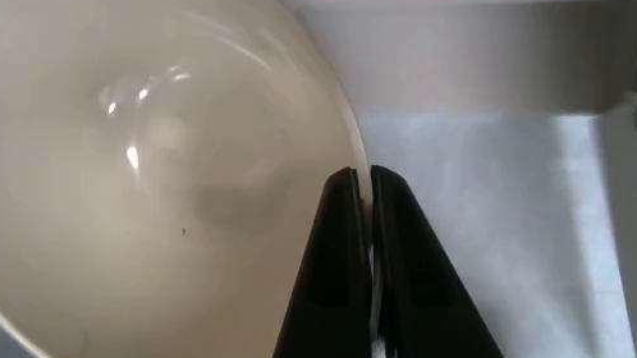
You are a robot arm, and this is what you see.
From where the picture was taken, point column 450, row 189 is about 27 inches away.
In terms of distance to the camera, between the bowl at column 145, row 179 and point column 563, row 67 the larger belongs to point column 563, row 67.
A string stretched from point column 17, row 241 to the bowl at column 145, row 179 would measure 2 inches.
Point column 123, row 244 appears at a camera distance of 7 inches.
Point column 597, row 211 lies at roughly 25 inches from the camera.
